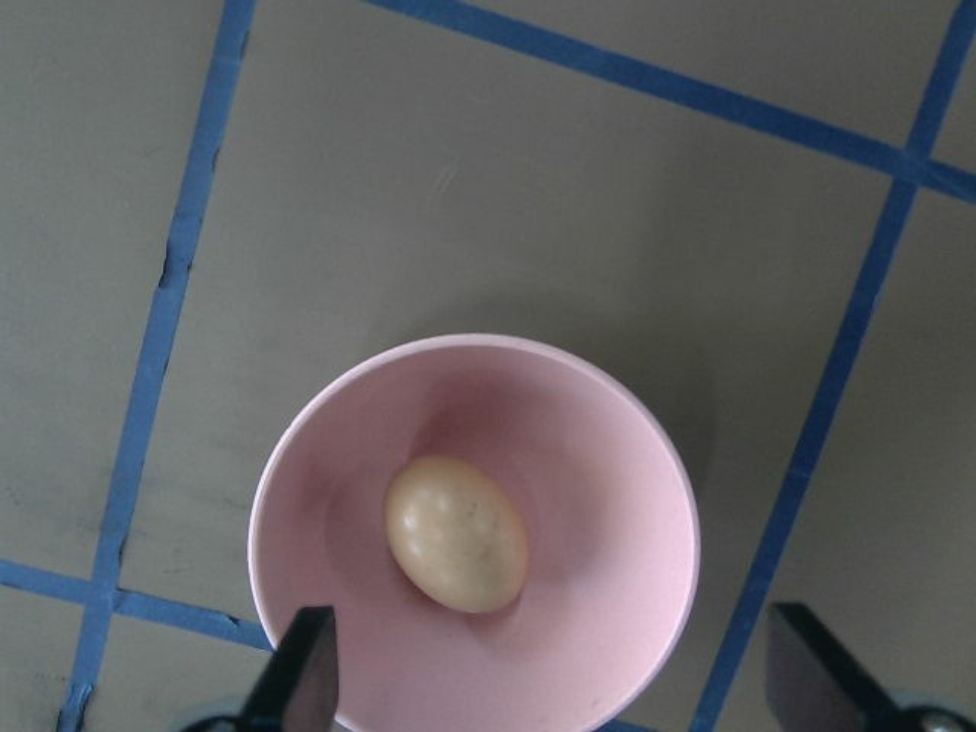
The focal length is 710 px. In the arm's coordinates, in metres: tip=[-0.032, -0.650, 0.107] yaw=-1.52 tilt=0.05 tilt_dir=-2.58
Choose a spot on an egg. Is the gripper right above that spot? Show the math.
Egg: at (455, 529)
Going straight down, the gripper lands at: (520, 488)
Error right in the picture ≈ -0.023 m
Error up in the picture ≈ -0.009 m
Picture right, in the arm's axes = (cos(yaw), sin(yaw)) = (cos(-1.52), sin(-1.52)) = (0.051, -0.999)
Picture up, in the arm's axes = (-sin(yaw), cos(yaw)) = (0.999, 0.051)
Move = error right · picture right + error up · picture up = -0.023 · (0.051, -0.999) + (-0.009) · (0.999, 0.051) = (-0.010, 0.023) m
New position = tip + move = (-0.032, -0.650) + (-0.010, 0.023) = (-0.042, -0.627) m
Distance to move = √((-0.010)² + 0.023²) = 0.025 m
Lined up (within 0.02 m)? 0.025 ≥ 0.02, so no
